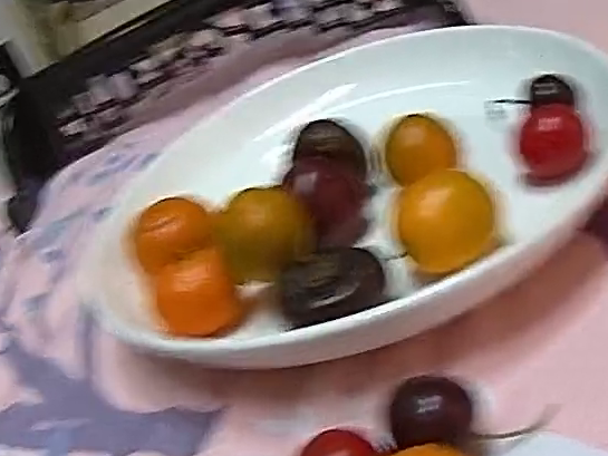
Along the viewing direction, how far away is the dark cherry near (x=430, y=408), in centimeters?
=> 18.0
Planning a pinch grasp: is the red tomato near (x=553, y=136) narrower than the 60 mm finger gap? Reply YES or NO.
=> YES.
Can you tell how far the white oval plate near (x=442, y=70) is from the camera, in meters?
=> 0.371
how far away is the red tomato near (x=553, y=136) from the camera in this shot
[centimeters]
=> 25.8
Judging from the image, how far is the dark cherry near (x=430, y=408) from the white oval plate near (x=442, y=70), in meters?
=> 0.247
